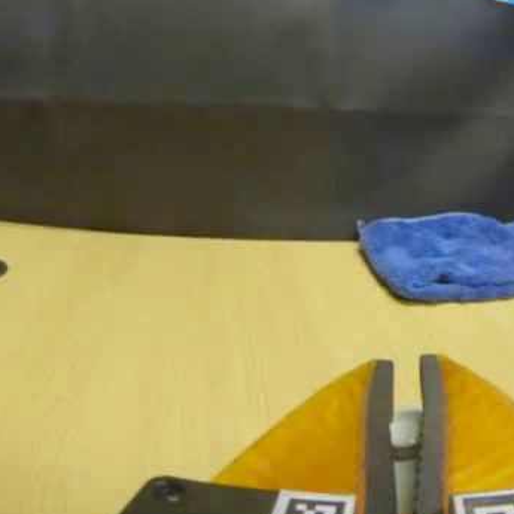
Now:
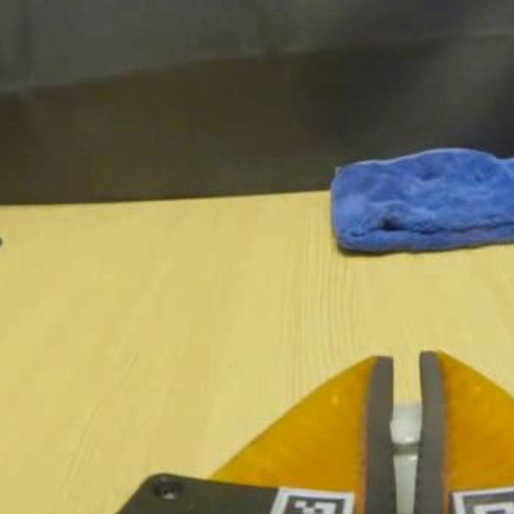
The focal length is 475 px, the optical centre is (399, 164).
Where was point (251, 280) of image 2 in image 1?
[328, 326]
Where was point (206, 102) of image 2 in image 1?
[248, 143]
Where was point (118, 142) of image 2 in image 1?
[143, 170]
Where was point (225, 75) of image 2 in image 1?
[273, 120]
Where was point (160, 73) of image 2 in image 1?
[205, 107]
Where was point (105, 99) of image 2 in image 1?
[137, 123]
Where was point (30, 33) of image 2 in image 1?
[62, 35]
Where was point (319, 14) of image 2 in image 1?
[371, 76]
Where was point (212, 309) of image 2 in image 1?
[309, 354]
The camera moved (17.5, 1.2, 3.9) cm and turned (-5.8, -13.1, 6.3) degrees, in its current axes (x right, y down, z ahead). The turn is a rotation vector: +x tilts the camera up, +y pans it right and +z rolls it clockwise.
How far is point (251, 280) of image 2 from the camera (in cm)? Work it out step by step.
Same point in image 1: (328, 326)
Lens distortion: too large to triangulate
Depth by eye ≈ 38.4 cm
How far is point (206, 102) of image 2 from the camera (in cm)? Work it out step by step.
Same point in image 1: (248, 143)
Lens distortion: too large to triangulate
Depth by eye ≈ 53.9 cm
